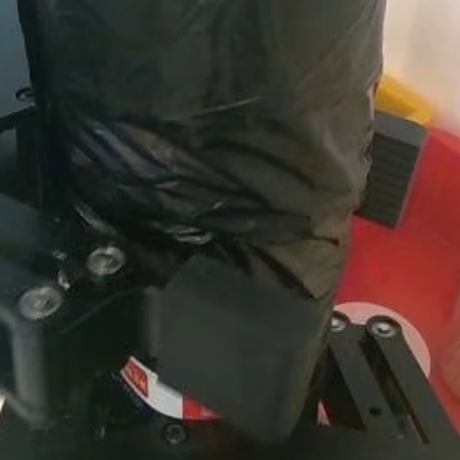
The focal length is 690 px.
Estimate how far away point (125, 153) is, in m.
0.09
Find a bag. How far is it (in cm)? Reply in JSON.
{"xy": [215, 7], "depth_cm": 7.6}
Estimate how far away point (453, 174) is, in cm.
40.4
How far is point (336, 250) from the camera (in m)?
0.11
